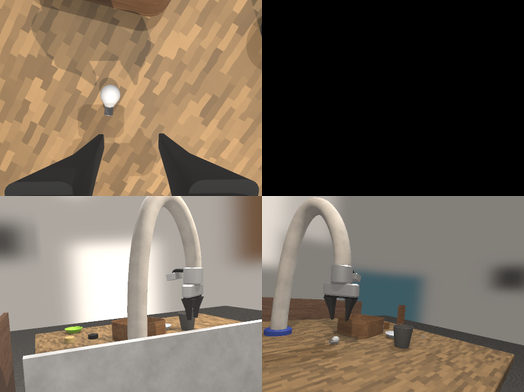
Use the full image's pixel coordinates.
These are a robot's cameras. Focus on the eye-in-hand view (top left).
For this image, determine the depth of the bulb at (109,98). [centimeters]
20.5 centimeters
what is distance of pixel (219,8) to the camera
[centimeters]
21.3 centimeters
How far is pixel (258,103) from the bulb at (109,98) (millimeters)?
209 millimeters
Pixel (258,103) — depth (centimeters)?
23.4 centimeters
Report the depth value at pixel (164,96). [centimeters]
23.1 centimeters
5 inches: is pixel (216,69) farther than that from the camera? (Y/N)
Y
